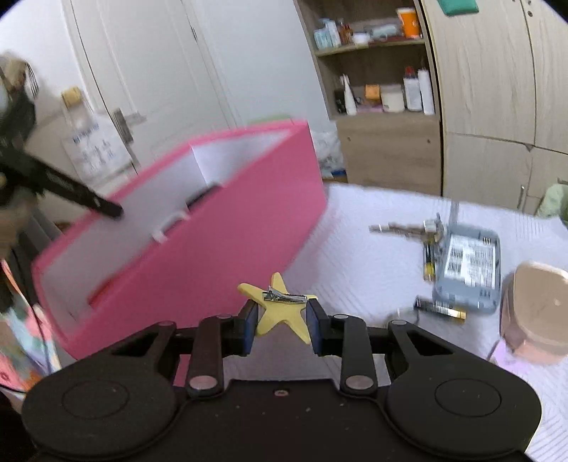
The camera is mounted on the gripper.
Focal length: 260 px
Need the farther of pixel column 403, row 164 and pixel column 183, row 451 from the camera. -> Pixel column 403, row 164.
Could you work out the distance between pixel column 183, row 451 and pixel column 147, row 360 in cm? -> 3.4 cm.
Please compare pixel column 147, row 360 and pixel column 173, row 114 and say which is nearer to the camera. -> Pixel column 147, row 360.
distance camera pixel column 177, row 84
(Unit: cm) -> 124.1 cm.
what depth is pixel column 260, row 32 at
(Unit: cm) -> 111.2 cm.
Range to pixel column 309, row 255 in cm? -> 25.6 cm.
